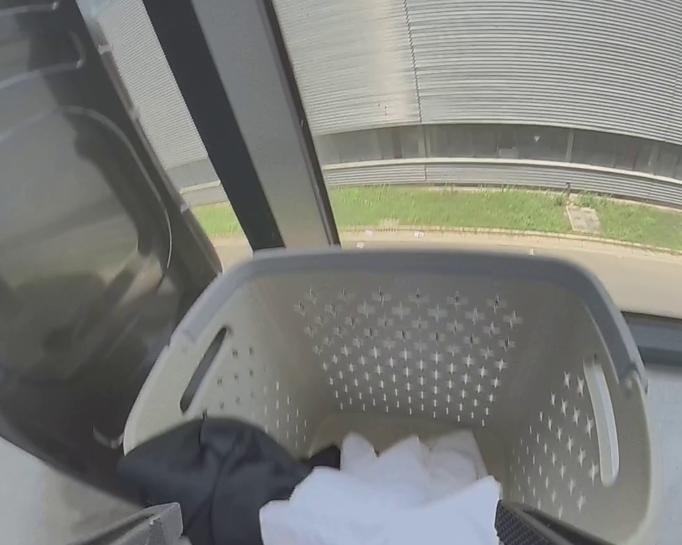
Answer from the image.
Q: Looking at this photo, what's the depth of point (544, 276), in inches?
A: 10.9 inches
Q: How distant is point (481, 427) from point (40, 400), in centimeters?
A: 57.4 centimeters
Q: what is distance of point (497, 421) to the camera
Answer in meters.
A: 0.412 meters
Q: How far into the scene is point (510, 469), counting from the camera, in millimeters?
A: 373 millimeters
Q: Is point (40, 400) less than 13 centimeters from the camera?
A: No
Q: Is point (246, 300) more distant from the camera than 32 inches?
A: No
